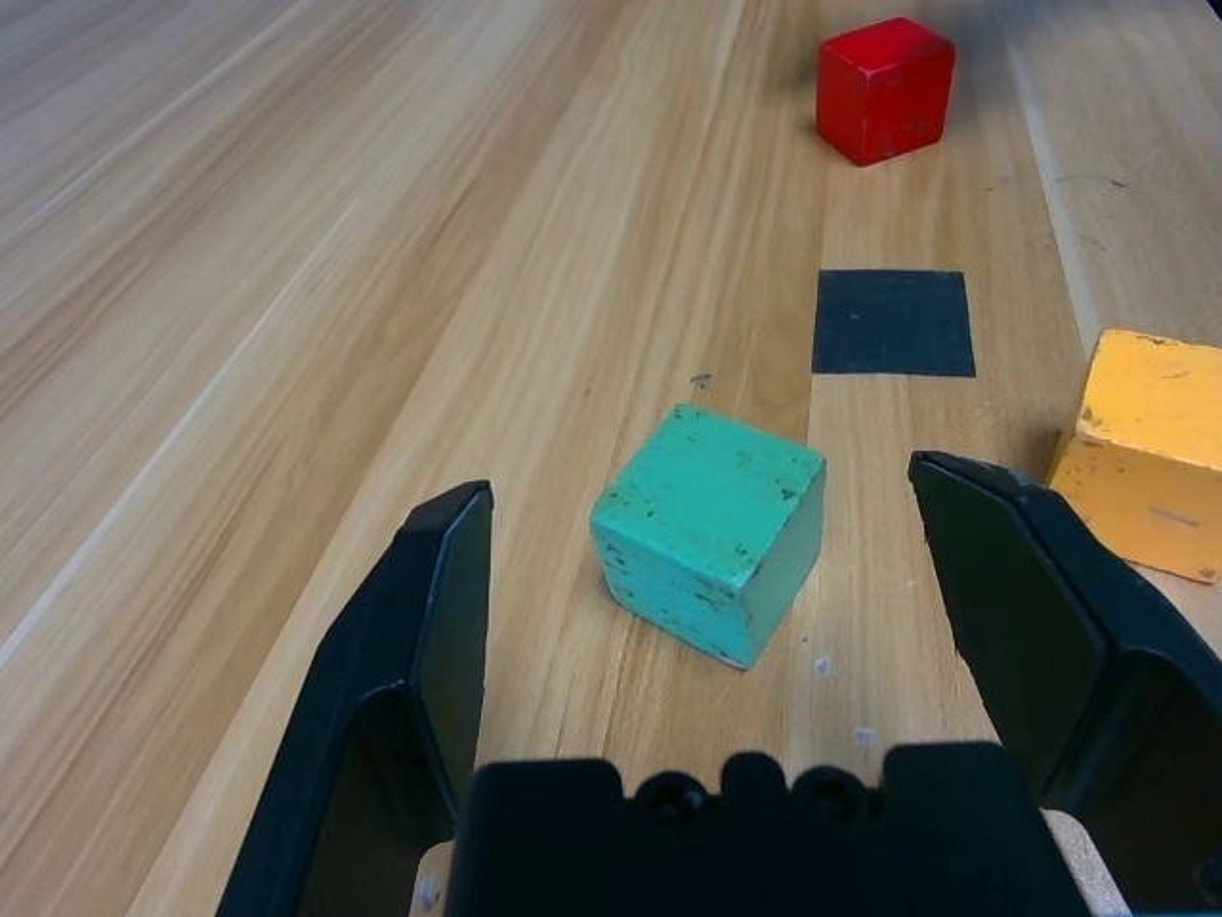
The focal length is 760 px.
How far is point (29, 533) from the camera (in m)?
0.25
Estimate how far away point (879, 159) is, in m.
0.32
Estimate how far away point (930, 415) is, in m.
0.23
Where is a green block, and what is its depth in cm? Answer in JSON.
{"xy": [713, 532], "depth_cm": 17.1}
